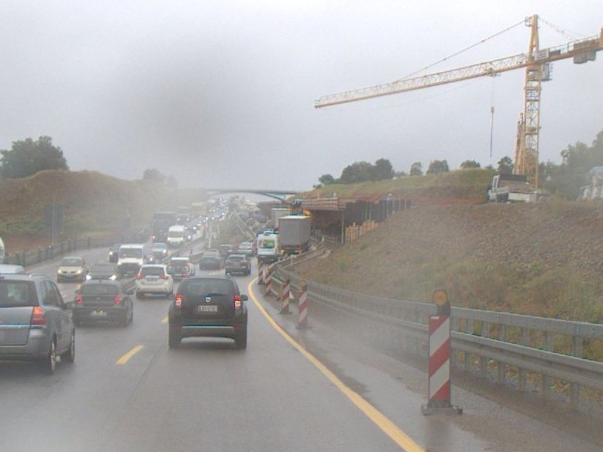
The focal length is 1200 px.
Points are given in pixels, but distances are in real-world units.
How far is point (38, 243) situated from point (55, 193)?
2.57 ft

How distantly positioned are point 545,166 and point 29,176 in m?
8.24

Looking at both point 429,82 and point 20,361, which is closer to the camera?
point 429,82

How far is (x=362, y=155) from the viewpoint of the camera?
49.5ft

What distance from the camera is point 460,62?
48.9 ft

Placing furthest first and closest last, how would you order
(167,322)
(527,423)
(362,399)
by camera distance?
(167,322) > (362,399) > (527,423)

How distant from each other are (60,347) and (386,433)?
619 centimetres

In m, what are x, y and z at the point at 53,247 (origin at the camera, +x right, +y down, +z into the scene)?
(-3.92, 0.33, 18.80)

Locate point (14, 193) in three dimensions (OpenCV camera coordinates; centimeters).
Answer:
(-448, -49, 1859)

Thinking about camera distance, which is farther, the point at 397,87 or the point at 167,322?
the point at 167,322

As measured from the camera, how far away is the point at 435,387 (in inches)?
592

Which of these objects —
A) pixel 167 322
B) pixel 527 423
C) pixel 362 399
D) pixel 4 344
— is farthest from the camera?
pixel 167 322

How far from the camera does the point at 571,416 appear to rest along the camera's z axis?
14789 millimetres

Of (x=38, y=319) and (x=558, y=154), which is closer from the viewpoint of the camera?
(x=558, y=154)

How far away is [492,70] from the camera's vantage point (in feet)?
49.1

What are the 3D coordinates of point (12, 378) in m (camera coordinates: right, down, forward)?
(-4.56, 2.29, 18.71)

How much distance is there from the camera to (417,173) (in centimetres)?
1510

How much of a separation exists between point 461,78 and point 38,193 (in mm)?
7280

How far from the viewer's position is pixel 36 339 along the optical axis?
18.6 m

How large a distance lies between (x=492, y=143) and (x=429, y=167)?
828mm

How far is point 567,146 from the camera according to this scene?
1491 centimetres

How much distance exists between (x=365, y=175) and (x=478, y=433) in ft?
12.5

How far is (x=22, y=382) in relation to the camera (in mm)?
18143
